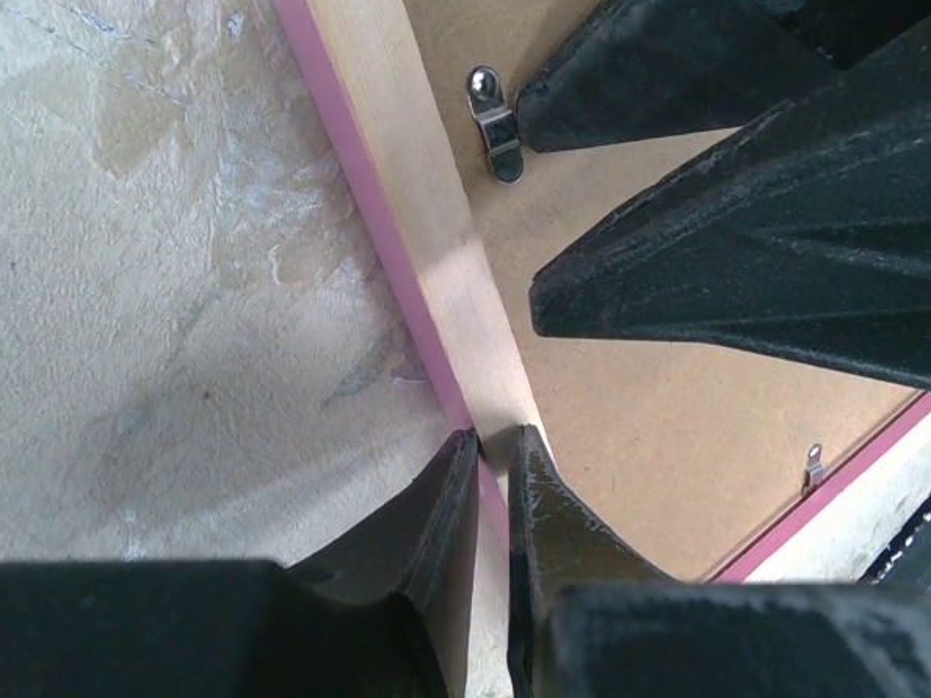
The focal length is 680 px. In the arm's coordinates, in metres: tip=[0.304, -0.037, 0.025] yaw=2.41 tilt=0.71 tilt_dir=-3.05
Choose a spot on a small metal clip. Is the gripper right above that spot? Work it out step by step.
Small metal clip: at (491, 113)
Going straight down, the gripper lands at: (462, 411)
Offset right in the image: about 0.007 m
Offset up in the image: about 0.069 m
Image right, in the arm's axes = (cos(yaw), sin(yaw)) = (cos(2.41), sin(2.41)) = (-0.744, 0.668)
Image up, in the arm's axes = (-sin(yaw), cos(yaw)) = (-0.668, -0.744)
Move = offset right * image right + offset up * image up = 0.007 * (-0.744, 0.668) + 0.069 * (-0.668, -0.744) = (-0.051, -0.047) m
Target = tip + move = (0.304, -0.037) + (-0.051, -0.047) = (0.253, -0.084) m
Length of the move = sqrt((-0.051)^2 + (-0.047)^2) = 0.069 m
Lined up (within 0.02 m)? 0.069 >= 0.02, so no
